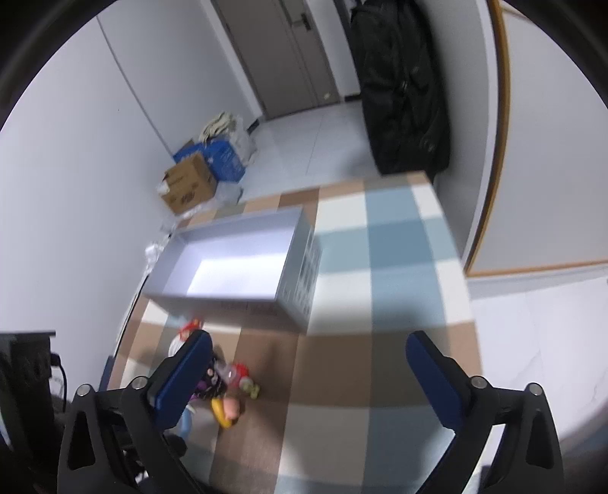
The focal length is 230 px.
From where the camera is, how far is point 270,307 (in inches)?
6.52

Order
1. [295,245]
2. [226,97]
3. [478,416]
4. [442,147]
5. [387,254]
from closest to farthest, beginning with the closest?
[478,416] → [295,245] → [387,254] → [442,147] → [226,97]

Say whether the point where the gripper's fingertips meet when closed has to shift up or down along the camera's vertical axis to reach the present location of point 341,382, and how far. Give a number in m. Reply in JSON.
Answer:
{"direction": "down", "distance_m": 0.054}

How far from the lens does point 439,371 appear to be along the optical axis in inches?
2.77

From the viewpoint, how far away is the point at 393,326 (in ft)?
0.586

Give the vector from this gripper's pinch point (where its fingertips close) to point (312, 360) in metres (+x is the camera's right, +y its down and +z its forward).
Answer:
(0.001, 0.043, 0.053)

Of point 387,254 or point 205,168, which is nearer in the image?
point 387,254

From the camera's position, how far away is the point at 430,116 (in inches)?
12.64

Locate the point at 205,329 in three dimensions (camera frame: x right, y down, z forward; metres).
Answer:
(-0.117, 0.072, 0.235)

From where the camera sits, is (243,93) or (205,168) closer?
(205,168)

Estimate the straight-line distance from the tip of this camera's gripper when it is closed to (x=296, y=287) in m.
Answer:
0.060

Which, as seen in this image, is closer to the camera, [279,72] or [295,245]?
[295,245]

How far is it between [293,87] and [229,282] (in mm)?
2458

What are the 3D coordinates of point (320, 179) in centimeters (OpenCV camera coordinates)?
(5.3, -42.8, 113.1)

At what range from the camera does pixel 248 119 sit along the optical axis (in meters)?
2.028

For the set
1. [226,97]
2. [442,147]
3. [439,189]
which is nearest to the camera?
[442,147]

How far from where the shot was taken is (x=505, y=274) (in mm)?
439

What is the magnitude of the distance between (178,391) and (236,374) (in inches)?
4.83

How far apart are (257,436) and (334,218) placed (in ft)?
0.815

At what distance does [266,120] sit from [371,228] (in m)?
2.586

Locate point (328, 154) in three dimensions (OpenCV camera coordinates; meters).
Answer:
(0.110, -0.653, 1.284)

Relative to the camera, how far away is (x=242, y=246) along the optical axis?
0.270 metres

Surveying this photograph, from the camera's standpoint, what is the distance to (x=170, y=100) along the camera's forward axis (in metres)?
1.040

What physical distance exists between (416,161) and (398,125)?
3.07 inches

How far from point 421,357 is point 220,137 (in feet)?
5.151

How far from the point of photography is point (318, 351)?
0.612 feet

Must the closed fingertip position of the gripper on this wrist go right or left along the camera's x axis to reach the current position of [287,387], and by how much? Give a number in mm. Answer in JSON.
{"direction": "left", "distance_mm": 20}
